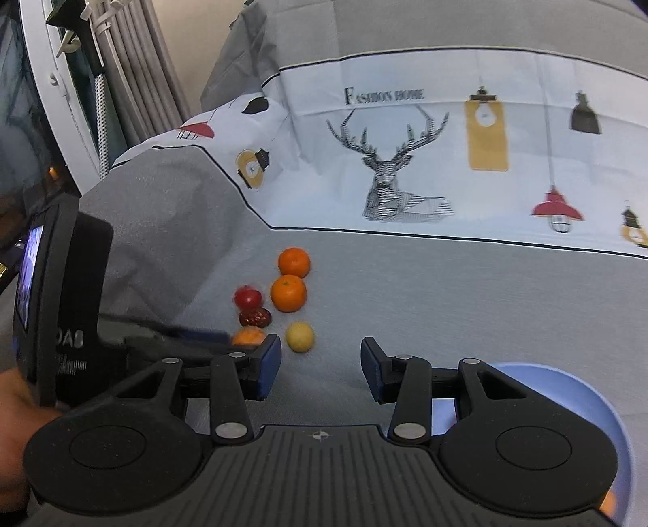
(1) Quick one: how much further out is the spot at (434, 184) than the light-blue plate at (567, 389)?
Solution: About 0.243 m.
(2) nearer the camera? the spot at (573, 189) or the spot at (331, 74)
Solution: It looks like the spot at (573, 189) is nearer.
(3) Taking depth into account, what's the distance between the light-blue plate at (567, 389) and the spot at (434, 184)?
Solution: Roughly 0.321 m.
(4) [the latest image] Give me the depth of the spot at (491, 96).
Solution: I'd estimate 0.333 m.
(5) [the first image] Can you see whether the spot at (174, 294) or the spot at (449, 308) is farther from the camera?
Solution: Looks like the spot at (174, 294).
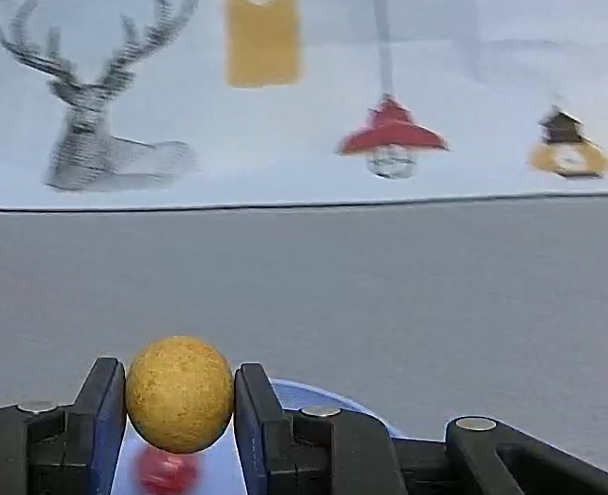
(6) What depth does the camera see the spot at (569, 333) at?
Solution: Maybe 0.375 m.
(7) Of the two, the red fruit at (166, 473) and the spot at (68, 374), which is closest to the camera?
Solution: The red fruit at (166, 473) is closest.
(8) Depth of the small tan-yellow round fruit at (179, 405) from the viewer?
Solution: Roughly 0.126 m.
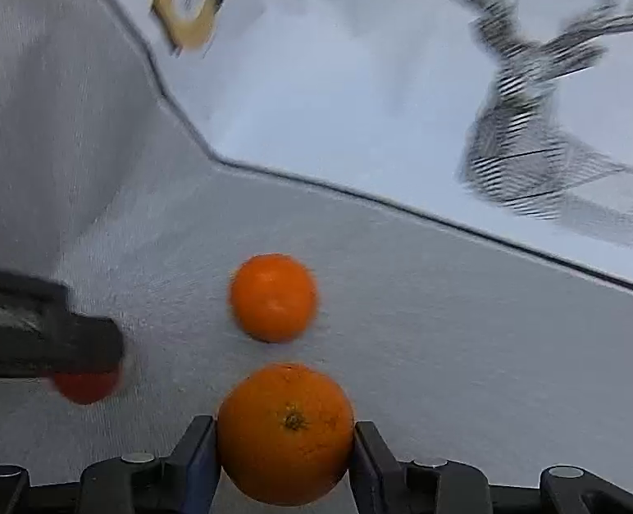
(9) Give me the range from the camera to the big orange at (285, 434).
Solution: It's roughly 0.125 m from the lens.
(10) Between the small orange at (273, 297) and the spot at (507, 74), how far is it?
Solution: Straight line: 0.205 m.
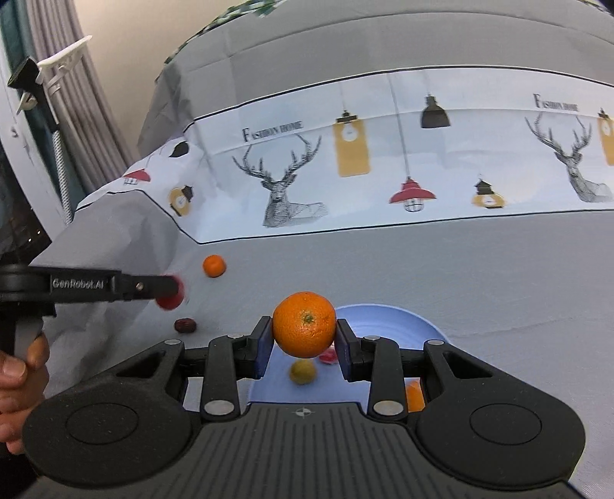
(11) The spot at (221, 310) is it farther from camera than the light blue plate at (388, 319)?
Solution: Yes.
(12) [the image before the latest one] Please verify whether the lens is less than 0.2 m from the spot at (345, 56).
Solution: No.
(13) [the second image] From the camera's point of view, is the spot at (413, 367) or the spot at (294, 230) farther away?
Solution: The spot at (294, 230), I'd say.
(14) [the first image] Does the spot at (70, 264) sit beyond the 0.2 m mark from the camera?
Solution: No.
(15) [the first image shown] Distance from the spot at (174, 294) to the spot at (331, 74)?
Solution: Somewhere around 0.407 m.
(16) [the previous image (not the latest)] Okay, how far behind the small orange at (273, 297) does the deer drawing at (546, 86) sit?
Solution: Looks like 0.086 m.
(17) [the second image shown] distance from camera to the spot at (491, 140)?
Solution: 0.515 m or so.
